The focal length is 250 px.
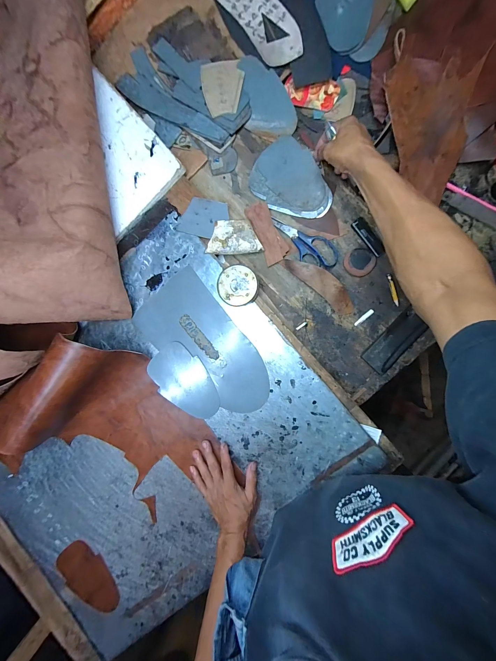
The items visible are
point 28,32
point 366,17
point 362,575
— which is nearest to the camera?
point 362,575

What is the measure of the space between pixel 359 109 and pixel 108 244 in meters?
0.545

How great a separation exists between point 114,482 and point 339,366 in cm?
53.9

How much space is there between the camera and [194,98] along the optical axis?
482 millimetres

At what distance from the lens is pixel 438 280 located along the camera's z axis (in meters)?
0.284

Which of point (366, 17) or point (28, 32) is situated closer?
point (28, 32)

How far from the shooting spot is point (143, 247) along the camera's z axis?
506mm

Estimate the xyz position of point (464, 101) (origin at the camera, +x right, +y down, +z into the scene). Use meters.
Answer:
(0.367, -0.388, 0.417)

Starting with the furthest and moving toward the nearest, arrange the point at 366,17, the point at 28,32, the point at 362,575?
the point at 366,17, the point at 28,32, the point at 362,575

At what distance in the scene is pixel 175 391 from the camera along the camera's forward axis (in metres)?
0.503

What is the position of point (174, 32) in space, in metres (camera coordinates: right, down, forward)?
(-0.145, -0.584, 0.483)

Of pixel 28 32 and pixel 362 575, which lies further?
pixel 28 32

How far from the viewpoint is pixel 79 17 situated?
40.1cm

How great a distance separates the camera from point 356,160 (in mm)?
365

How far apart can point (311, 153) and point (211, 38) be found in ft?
0.983

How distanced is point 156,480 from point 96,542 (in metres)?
0.201

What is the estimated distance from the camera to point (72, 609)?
21.82 inches

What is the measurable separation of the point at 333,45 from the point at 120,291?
0.618 meters

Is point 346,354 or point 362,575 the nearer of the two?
point 362,575

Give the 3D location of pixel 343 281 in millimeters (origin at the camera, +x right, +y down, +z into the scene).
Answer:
(187, -97, 481)

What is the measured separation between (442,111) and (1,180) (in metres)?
0.763

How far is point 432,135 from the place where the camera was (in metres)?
0.438

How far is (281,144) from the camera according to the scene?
468mm
